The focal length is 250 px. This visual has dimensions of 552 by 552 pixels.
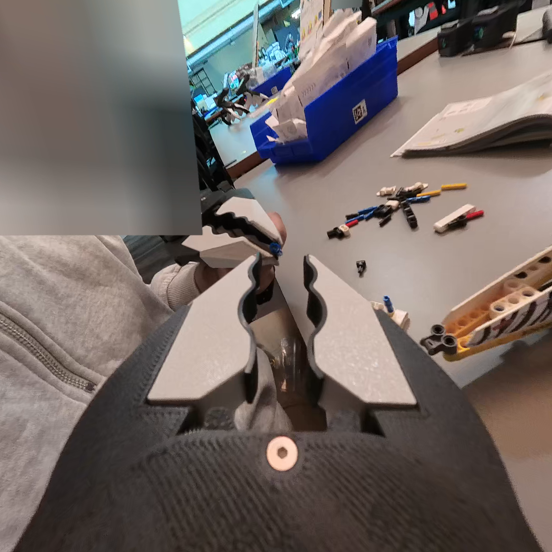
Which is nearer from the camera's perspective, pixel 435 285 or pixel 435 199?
pixel 435 285

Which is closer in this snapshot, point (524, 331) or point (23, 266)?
point (524, 331)

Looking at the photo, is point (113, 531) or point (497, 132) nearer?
point (113, 531)

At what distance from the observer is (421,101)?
0.48m

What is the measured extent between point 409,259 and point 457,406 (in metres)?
0.20

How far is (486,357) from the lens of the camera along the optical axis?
152mm

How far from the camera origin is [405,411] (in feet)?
0.20

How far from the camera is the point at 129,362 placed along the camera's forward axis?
0.07 m

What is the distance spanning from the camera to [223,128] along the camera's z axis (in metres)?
1.65

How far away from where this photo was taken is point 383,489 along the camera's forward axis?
4.4cm

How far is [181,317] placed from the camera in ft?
0.29

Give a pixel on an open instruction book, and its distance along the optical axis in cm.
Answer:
(504,114), 27.7 cm

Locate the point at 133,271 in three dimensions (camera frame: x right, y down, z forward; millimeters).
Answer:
(-173, -6, 314)

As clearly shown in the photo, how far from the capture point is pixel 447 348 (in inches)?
5.03

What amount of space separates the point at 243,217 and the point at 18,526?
0.636 ft

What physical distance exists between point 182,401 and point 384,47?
2.244ft

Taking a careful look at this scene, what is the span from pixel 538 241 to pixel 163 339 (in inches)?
10.28

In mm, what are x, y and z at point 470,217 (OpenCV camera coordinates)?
(181, -54, 229)
